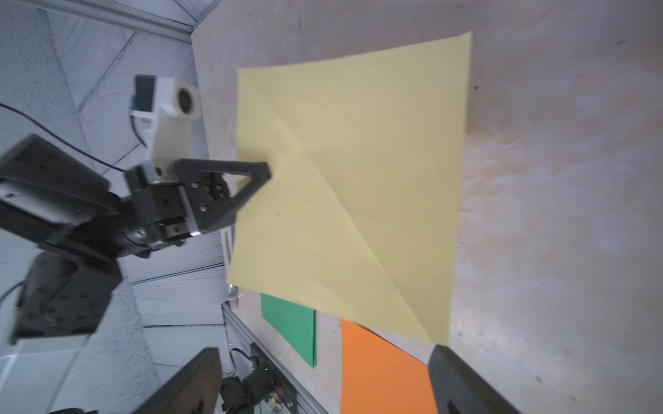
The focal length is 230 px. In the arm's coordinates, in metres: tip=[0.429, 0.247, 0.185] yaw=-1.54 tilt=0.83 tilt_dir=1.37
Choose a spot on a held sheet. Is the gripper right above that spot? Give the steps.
Held sheet: at (359, 179)
Where the gripper would land: (472, 237)
Gap right in the image ≈ -0.054 m
Gap up in the image ≈ 0.053 m
Image right, in the arm's axes = (cos(yaw), sin(yaw)) = (cos(-1.54), sin(-1.54)) = (0.031, -1.000)
Image up, in the arm's axes = (-sin(yaw), cos(yaw)) = (1.000, 0.031)
Move = gap right × image right + gap up × image up = -0.054 × (0.031, -1.000) + 0.053 × (1.000, 0.031) = (0.051, 0.056) m
Target = tip + move = (0.429, 0.247) + (0.051, 0.056) = (0.480, 0.303) m
Length of the move = √(0.051² + 0.056²) = 0.076 m
Lined up (within 0.02 m)? 0.076 ≥ 0.02, so no
